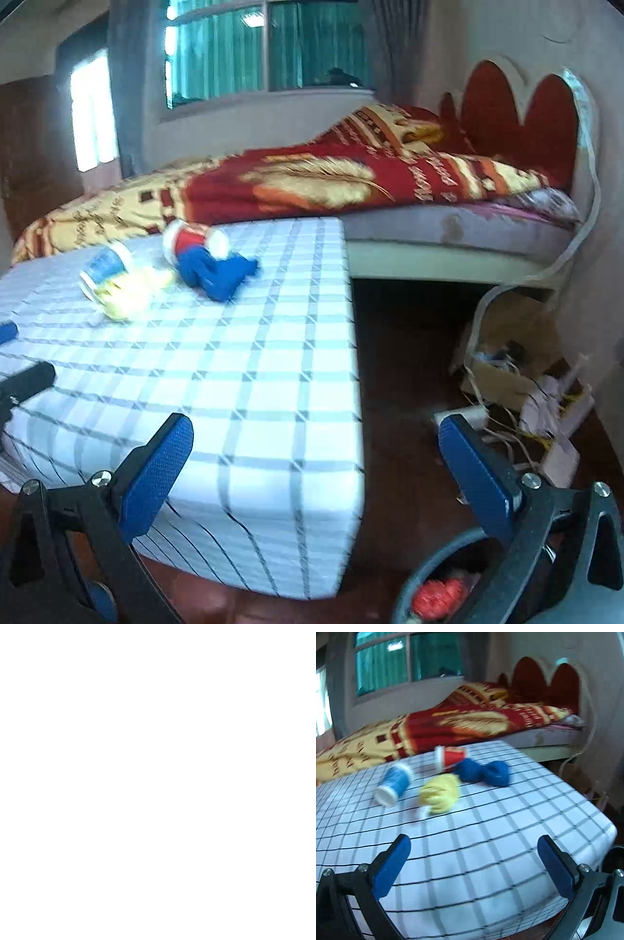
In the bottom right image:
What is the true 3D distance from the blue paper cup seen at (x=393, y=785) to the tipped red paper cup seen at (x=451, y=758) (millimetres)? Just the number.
150

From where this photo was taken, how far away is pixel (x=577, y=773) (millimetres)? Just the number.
862

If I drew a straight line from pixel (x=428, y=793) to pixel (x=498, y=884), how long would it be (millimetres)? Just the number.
169

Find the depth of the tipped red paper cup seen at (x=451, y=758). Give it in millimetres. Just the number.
357

